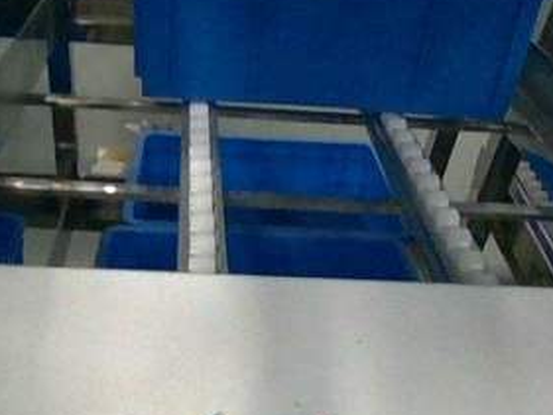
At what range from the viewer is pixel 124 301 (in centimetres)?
48.8

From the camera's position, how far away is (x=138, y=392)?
0.441 m

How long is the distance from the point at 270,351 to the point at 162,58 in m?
0.489

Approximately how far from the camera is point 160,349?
0.465 metres

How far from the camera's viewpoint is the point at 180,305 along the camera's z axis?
492 mm

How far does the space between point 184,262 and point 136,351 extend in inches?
7.46

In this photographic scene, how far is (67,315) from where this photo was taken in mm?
475

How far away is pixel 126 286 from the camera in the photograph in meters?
0.496

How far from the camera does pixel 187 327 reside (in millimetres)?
480

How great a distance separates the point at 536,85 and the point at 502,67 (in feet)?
0.390

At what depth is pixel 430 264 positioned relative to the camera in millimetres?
702

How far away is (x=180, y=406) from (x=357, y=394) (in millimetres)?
103

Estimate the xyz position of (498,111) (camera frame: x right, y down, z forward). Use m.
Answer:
(0.258, -0.112, 0.946)

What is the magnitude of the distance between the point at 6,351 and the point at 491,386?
0.286 m

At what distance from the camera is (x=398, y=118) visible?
3.043 feet

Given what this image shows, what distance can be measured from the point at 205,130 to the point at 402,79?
24.0cm

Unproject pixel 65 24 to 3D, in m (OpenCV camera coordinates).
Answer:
(-0.299, -0.259, 1.114)

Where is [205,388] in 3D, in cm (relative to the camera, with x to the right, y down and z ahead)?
(-4.1, 10.4, 44.8)
